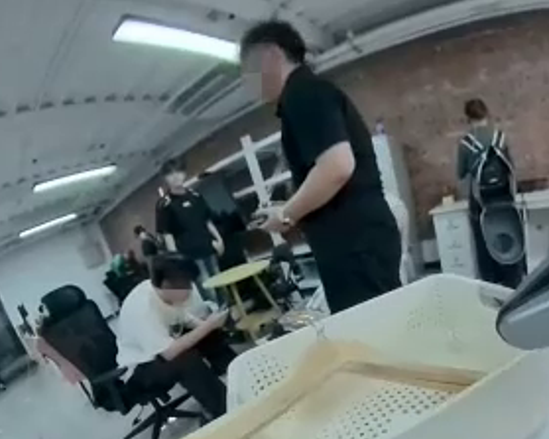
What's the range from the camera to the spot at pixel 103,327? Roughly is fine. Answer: 2.0 m
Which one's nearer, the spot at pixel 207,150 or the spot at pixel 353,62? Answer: the spot at pixel 353,62
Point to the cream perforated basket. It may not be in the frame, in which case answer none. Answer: 504,373
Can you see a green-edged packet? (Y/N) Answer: N
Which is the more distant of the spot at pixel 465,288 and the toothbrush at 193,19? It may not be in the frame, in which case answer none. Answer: none
